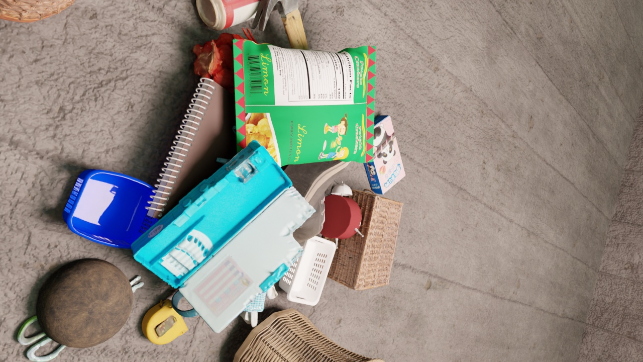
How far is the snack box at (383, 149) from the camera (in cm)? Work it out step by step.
Edges: (376, 116), (393, 186)
Physical size ≈ 15.7 cm
Size in the image = √((393 - 376)² + (186 - 116)²) = 72 px
Focal length ≈ 460 px
Depth = focal length · physical size / size in the image = 460 · 15.7 / 72 = 100.3 cm
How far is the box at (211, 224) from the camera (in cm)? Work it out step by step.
Edges: (172, 301), (296, 190)
Physical size ≈ 23.9 cm
Size in the image = √((296 - 172)² + (301 - 190)²) = 166 px
Depth = focal length · physical size / size in the image = 460 · 23.9 / 166 = 66.2 cm
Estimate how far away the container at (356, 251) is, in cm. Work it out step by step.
Edges: (382, 197), (354, 289)
Physical size ≈ 19.8 cm
Size in the image = √((382 - 354)² + (289 - 197)²) = 96 px
Depth = focal length · physical size / size in the image = 460 · 19.8 / 96 = 94.9 cm
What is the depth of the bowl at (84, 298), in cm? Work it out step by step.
Edges: (36, 304), (133, 304)
Physical size ≈ 13.2 cm
Size in the image = 133 - 36 = 97 px
Depth = focal length · physical size / size in the image = 460 · 13.2 / 97 = 62.6 cm
